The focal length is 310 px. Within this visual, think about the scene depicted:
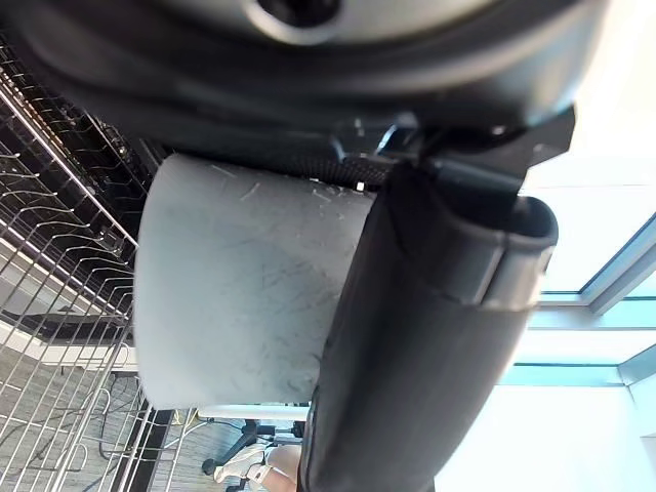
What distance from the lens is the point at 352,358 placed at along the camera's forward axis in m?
0.062

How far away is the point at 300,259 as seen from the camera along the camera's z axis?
77 mm

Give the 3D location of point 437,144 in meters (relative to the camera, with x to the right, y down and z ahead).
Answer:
(0.016, -0.019, 0.052)

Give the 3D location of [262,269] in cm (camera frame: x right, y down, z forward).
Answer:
(-2.0, 0.3, 7.7)

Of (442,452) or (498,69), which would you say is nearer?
(498,69)

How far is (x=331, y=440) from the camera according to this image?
0.224ft

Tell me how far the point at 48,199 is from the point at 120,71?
0.410 meters

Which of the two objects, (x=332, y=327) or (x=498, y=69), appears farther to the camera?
(x=332, y=327)

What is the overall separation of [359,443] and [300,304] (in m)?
0.033

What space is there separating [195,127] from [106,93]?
13mm

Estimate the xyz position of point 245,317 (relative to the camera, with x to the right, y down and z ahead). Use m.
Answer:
(-0.025, 0.015, 0.079)

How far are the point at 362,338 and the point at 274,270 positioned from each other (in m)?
0.030

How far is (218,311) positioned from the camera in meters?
0.078

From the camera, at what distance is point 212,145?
0.064 metres

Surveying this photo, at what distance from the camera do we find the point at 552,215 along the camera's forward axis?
5.5 centimetres

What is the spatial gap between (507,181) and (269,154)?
4.6 centimetres

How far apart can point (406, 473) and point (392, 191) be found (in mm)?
60

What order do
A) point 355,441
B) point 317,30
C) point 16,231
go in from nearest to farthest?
point 317,30 → point 355,441 → point 16,231

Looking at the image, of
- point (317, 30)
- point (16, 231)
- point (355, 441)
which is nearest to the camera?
point (317, 30)

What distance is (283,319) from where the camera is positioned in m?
0.078

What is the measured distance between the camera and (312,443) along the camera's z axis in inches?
2.94

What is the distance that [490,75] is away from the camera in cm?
4.4

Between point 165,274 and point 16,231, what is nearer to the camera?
point 165,274
